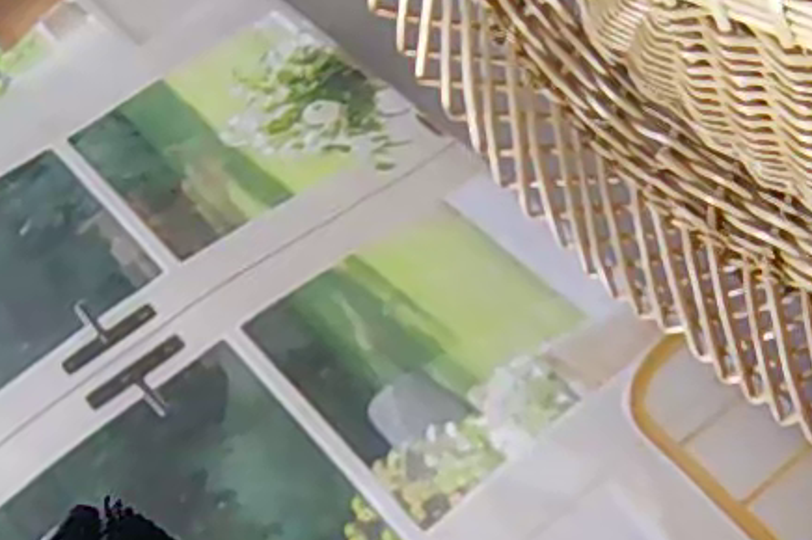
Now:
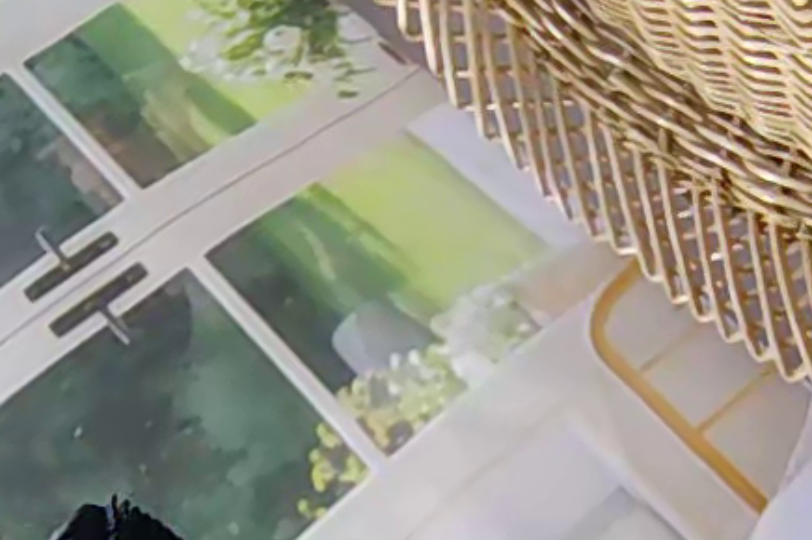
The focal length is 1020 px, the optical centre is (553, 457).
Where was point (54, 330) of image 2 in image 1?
[91, 402]
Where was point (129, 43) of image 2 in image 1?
[171, 119]
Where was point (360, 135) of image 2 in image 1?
[397, 206]
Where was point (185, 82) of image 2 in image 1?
[225, 156]
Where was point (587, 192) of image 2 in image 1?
[633, 270]
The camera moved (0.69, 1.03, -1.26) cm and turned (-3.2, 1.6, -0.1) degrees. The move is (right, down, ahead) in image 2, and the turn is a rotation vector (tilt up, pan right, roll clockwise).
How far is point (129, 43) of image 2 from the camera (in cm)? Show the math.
Match in image 1: (171, 119)
Lens distortion: small
Without the rotation = (171, 119) rotated by (3.2, -1.6, 0.1) degrees = (131, 50)
Shift in y = 50 - 43 = 7 px, too small to triangulate
Depth: about 77.6 cm
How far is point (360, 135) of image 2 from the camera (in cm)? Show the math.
Match in image 1: (397, 206)
Lens distortion: small
Without the rotation = (397, 206) rotated by (3.2, -1.6, 0.1) degrees = (366, 143)
Shift in y = 143 - 135 = 8 px, too small to triangulate
Depth: about 71.9 cm
